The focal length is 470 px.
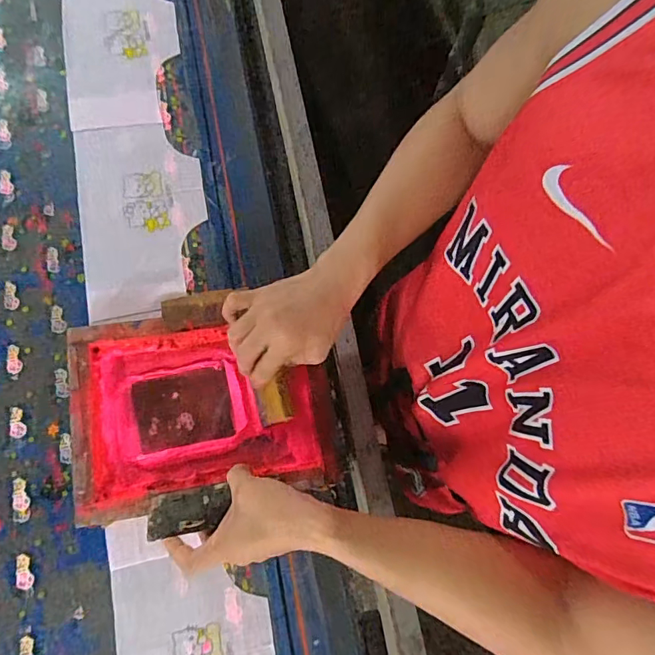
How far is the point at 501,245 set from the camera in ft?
1.050

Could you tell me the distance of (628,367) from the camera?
0.762ft

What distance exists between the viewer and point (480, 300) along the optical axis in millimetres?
369

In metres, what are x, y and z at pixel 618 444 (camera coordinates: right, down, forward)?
(0.146, 0.059, 0.236)

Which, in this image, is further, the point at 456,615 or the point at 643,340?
the point at 456,615

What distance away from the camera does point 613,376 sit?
0.240 metres

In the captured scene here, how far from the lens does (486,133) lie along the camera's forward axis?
0.419m

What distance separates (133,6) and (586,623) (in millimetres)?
869

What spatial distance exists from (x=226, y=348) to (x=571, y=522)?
393 millimetres

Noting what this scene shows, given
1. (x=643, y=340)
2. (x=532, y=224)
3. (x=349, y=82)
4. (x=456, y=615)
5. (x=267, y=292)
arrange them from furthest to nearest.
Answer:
(x=349, y=82) → (x=267, y=292) → (x=456, y=615) → (x=532, y=224) → (x=643, y=340)

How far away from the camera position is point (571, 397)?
0.269 m

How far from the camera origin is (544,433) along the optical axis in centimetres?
29.2

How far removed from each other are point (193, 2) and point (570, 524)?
2.583 feet

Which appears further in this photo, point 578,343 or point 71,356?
point 71,356

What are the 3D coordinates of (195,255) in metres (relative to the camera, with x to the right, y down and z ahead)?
(-0.164, -0.089, 0.581)

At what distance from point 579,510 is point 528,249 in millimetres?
156

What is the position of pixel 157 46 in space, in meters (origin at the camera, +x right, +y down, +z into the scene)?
(-0.234, -0.387, 0.647)

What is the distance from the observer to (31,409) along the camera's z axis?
52.2 centimetres

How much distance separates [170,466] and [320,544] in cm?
19.9

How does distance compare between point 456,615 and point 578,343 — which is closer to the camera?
point 578,343

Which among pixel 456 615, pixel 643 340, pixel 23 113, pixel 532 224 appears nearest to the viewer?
pixel 643 340

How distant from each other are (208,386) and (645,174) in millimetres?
455

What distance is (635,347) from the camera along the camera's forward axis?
0.228 meters
